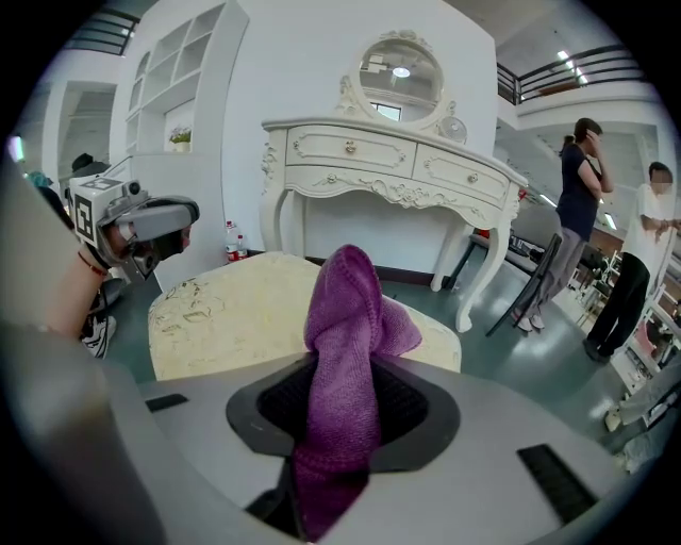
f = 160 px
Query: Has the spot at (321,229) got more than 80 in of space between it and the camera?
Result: no
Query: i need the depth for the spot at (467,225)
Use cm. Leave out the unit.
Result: 84.5
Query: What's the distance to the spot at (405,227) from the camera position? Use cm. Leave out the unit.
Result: 92.9
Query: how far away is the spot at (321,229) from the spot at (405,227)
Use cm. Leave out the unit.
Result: 51.5
